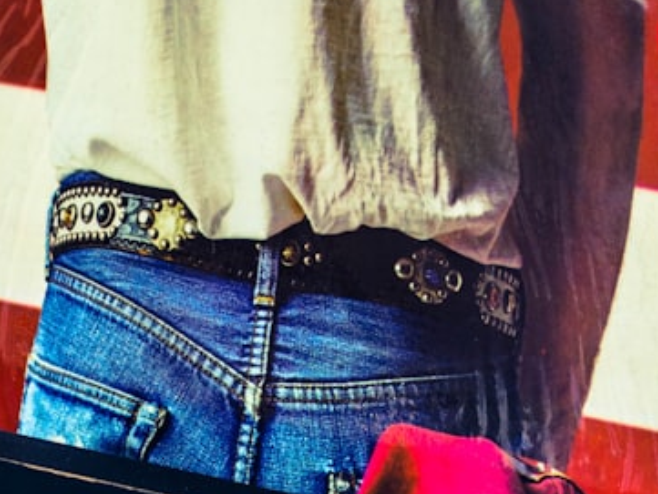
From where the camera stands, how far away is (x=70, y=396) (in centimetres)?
74

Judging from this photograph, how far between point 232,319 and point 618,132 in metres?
0.15

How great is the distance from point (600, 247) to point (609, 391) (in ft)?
0.16

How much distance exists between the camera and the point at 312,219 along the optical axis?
0.71 meters

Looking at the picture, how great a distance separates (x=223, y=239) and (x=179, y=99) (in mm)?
53

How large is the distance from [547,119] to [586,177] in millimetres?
23

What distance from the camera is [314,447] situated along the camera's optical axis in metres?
0.72

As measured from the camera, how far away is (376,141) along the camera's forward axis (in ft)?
2.31

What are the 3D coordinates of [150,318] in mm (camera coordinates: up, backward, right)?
(-26, -731, -65)

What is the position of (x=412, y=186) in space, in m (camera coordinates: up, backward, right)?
(0.02, -0.71, 0.03)

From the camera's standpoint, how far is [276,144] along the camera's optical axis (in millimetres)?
709

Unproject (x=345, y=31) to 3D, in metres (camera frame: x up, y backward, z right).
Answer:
(0.07, -0.70, 0.01)

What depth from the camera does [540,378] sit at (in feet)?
2.32

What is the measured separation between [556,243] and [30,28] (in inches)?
8.1

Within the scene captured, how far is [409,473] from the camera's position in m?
0.72

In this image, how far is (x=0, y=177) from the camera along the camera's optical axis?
75 cm

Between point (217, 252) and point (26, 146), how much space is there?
8 centimetres

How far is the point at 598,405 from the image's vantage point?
70 cm
